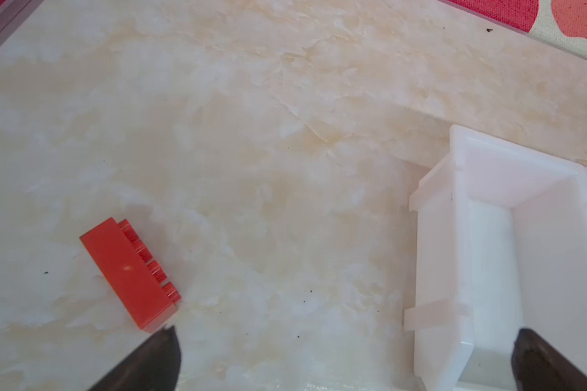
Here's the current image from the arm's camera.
Once the photo is flipped top to bottom, which side of the frame holds the red brick at x=129, y=273, right or left? -> left
To group a napkin with the red brick at x=129, y=273, which side of the photo, right or left, should it be placed on? -> left
